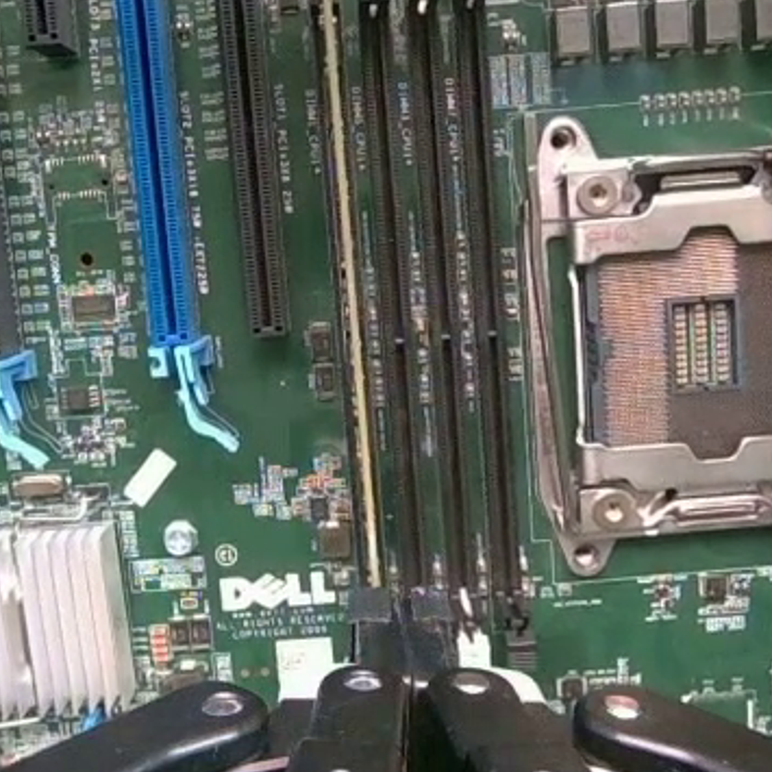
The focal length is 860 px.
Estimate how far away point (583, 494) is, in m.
0.19
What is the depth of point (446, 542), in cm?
19.5
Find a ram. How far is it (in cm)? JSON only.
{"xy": [346, 277], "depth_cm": 17.8}
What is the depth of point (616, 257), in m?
0.19
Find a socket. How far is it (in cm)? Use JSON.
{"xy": [712, 331], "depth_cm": 19.0}
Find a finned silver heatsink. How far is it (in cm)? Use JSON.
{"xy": [20, 618], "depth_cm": 19.3}
